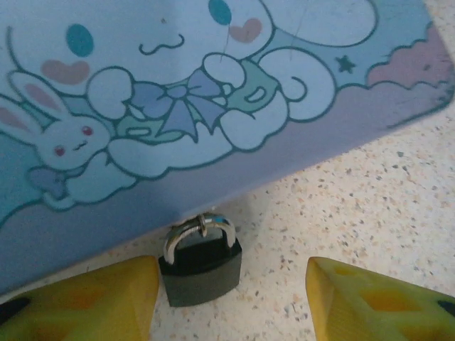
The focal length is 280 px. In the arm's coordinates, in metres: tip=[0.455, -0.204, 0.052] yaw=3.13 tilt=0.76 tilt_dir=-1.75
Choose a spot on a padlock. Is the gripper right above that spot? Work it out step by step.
Padlock: at (200, 268)
Going straight down, the gripper lands at: (224, 270)
Offset right in the image: about -0.009 m
Offset up in the image: about 0.001 m
Image right, in the arm's axes = (cos(yaw), sin(yaw)) = (cos(3.13), sin(3.13)) = (-1.000, 0.012)
Image up, in the arm's axes = (-sin(yaw), cos(yaw)) = (-0.012, -1.000)
Move = offset right * image right + offset up * image up = -0.009 * (-1.000, 0.012) + 0.001 * (-0.012, -1.000) = (0.009, -0.001) m
Target = tip + move = (0.455, -0.204) + (0.009, -0.001) = (0.464, -0.205) m
Length of the move = sqrt(0.009^2 + (-0.001)^2) = 0.009 m
Lined up (within 0.02 m)? 0.009 < 0.02, so yes
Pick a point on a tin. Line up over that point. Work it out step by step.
Tin: at (214, 106)
Going straight down, the gripper lands at: (224, 270)
Offset right in the image: about -0.009 m
Offset up in the image: about 0.041 m
Image right, in the arm's axes = (cos(yaw), sin(yaw)) = (cos(3.13), sin(3.13)) = (-1.000, 0.012)
Image up, in the arm's axes = (-sin(yaw), cos(yaw)) = (-0.012, -1.000)
Move = offset right * image right + offset up * image up = -0.009 * (-1.000, 0.012) + 0.041 * (-0.012, -1.000) = (0.009, -0.041) m
Target = tip + move = (0.455, -0.204) + (0.009, -0.041) = (0.464, -0.245) m
Length of the move = sqrt(0.009^2 + (-0.041)^2) = 0.042 m
Already lined up (within 0.02 m)? 0.042 >= 0.02, so no
